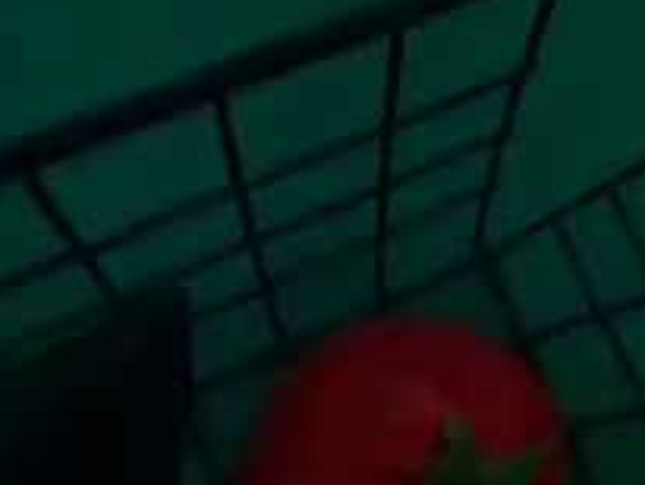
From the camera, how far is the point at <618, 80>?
27.9 cm

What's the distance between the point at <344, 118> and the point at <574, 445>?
10.5 cm

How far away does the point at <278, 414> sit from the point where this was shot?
21.7 cm

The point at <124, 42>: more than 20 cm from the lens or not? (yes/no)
yes

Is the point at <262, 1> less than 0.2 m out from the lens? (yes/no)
no

